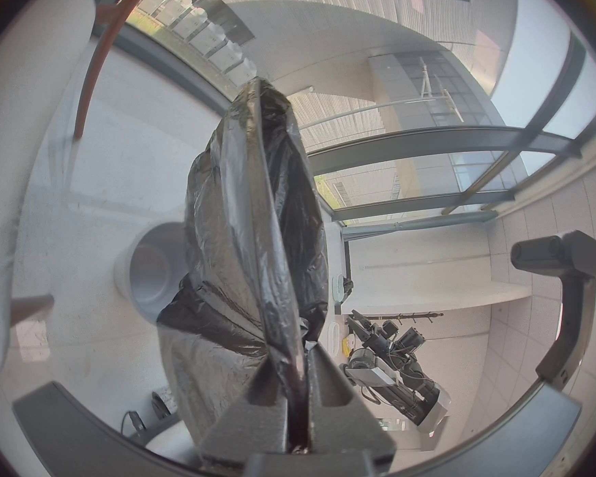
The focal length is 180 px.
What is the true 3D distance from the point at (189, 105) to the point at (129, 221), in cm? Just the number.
53.8
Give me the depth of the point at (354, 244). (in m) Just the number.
3.366
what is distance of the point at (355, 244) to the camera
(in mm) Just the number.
3351
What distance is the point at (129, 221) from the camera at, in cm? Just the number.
38.1
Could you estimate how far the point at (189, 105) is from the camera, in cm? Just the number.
56.1
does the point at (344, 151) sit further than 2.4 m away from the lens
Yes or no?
No.
